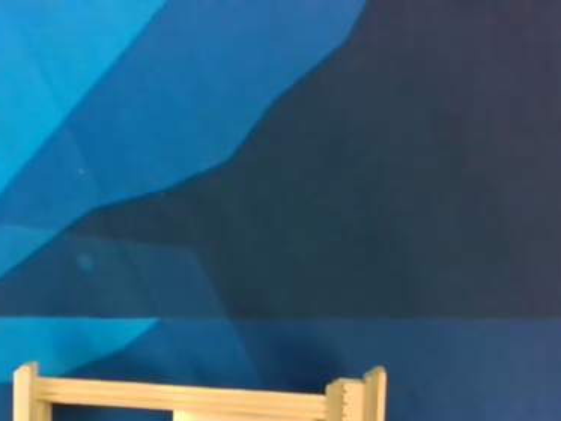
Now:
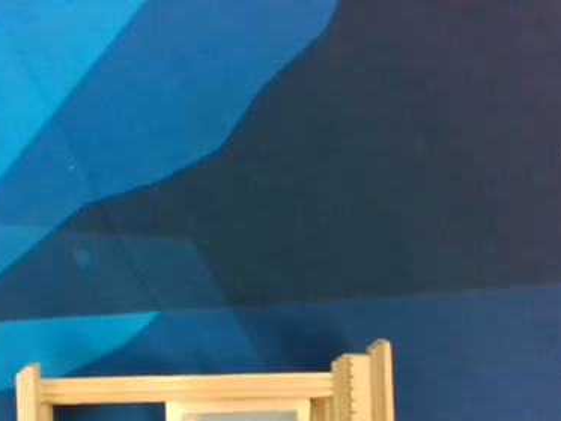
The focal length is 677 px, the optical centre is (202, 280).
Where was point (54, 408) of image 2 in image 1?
[52, 406]
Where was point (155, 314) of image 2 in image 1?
[154, 321]
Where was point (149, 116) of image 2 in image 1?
[159, 124]
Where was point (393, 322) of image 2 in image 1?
[394, 347]
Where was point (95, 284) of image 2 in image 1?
[97, 288]
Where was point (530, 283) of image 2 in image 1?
[543, 317]
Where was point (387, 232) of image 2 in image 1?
[395, 255]
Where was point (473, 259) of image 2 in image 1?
[484, 289]
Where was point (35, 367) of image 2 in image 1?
[32, 366]
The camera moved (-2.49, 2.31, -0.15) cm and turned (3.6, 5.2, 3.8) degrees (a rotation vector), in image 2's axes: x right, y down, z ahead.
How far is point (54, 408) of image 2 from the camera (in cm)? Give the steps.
In image 1: (52, 406)
Lens distortion: small
Without the rotation = (52, 406) rotated by (-3.6, -5.2, -3.8) degrees = (-6, 466)
Shift in x = -6 - 54 = -60 px
Pixels from centre = -6 - 202 = -208 px
Depth = (focal length × move right - pixels from centre × move ahead) / shift = (677 × (-2.49) - (-208) × (-0.15)) / (-60) = (-1685.73 - 31.2) / (-60) = -1716.93 / (-60) = 28.6 cm
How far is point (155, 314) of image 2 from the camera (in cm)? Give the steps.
In image 1: (154, 321)
Lens distortion: small
Without the rotation = (154, 321) rotated by (-3.6, -5.2, -3.8) degrees = (96, 370)
Shift in x = 96 - 155 = -59 px
Pixels from centre = 96 - 202 = -106 px
Depth = (focal length × move right - pixels from centre × move ahead) / shift = (677 × (-2.49) - (-106) × (-0.15)) / (-59) = (-1685.73 - 15.9) / (-59) = -1701.63 / (-59) = 28.8 cm
